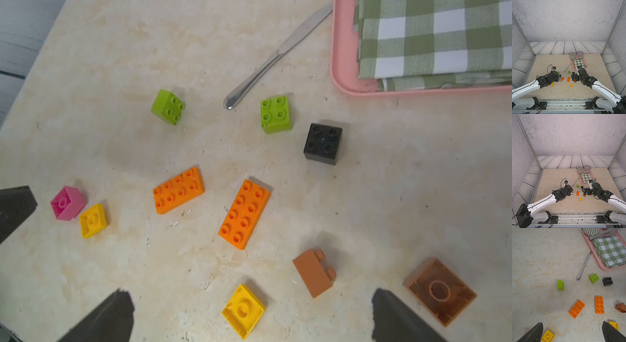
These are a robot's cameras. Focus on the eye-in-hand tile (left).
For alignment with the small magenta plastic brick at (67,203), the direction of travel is left.
